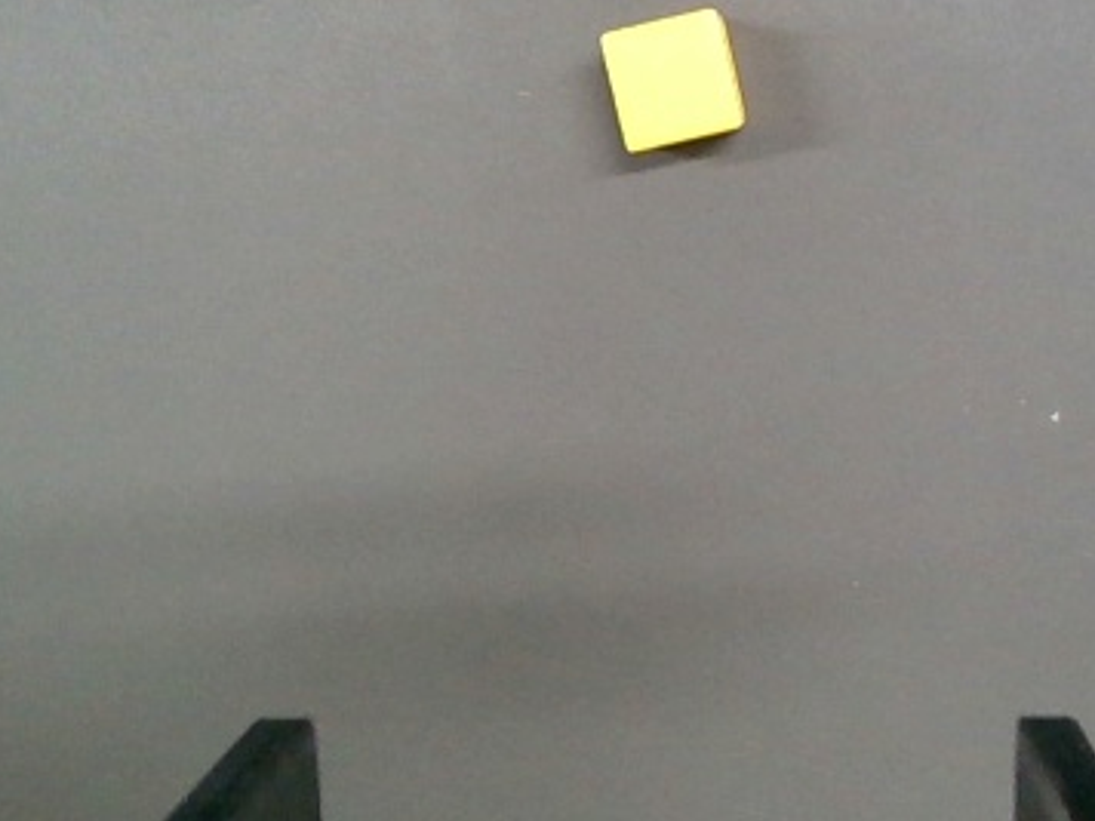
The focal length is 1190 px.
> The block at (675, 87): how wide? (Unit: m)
0.05 meters
